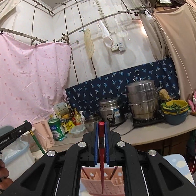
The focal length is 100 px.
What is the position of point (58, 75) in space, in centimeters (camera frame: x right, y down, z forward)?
(-50.2, -28.0, 117.2)

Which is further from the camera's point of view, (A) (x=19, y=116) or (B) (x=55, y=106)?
(B) (x=55, y=106)

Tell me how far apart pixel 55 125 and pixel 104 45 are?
113.7 centimetres

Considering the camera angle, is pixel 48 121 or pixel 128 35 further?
pixel 128 35

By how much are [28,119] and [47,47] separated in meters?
0.89

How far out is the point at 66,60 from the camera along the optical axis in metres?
1.30

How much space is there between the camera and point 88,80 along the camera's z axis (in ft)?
4.48

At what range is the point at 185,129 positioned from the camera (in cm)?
47.1

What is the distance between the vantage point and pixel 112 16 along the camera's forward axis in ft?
3.60

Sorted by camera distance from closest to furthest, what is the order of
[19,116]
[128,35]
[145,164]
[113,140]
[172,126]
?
[145,164] → [113,140] → [172,126] → [19,116] → [128,35]

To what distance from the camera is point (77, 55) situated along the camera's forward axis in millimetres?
1352

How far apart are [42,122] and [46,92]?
0.47 metres

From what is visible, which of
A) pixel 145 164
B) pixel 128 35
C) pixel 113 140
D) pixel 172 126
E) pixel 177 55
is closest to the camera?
pixel 145 164

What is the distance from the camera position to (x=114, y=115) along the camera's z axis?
92.5cm

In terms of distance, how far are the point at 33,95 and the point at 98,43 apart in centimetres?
104.3

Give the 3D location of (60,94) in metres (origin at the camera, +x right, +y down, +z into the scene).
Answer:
(-0.496, -0.053, 1.260)

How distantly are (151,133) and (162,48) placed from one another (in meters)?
0.95

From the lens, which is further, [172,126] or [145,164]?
[172,126]

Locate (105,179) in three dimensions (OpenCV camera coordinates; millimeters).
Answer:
(29, 337, 315)

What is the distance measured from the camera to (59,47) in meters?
1.18

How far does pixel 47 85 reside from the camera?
1.08 metres

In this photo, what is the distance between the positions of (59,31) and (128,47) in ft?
3.91

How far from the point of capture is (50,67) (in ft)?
3.57
